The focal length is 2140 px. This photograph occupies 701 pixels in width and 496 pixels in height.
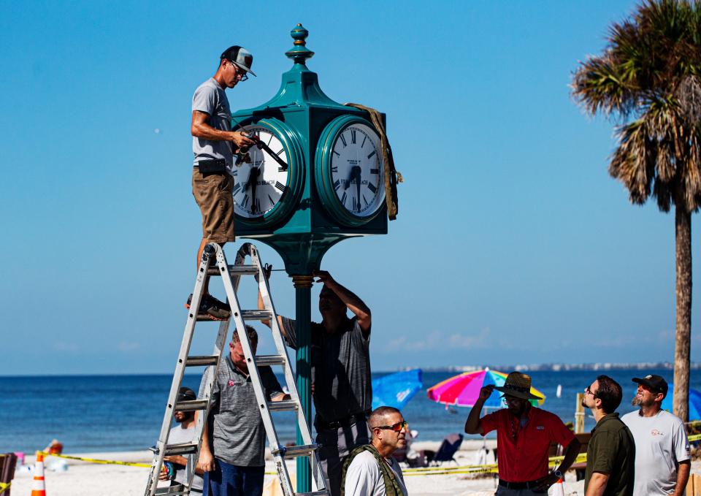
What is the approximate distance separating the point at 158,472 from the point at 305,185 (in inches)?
86.9

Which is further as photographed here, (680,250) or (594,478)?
(680,250)

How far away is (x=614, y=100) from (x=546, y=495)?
86.8 ft

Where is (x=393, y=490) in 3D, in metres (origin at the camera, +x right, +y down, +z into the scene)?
(0.22, 1.24, 10.99)

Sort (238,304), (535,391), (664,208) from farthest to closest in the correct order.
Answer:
(664,208) > (535,391) > (238,304)

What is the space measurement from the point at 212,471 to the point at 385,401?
22412mm

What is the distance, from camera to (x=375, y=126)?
49.3ft

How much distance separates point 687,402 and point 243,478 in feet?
77.7

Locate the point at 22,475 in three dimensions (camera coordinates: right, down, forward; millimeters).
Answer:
(-6969, 4837, 45500)

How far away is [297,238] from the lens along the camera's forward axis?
1442cm

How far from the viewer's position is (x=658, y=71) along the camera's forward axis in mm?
39562

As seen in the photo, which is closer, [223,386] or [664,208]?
[223,386]

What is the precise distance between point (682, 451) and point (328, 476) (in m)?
2.65

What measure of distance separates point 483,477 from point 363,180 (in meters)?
22.1

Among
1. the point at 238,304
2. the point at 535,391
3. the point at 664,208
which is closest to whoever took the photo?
the point at 238,304

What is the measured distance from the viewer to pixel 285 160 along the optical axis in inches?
556

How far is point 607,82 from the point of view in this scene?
1592 inches

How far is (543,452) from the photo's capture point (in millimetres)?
14320

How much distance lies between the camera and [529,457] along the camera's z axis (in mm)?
14219

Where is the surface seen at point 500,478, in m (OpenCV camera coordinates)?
(1.02, 1.56, 14.53)

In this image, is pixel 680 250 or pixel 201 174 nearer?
pixel 201 174

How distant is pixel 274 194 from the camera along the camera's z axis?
1422cm

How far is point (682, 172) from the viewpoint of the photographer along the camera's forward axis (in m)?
39.9
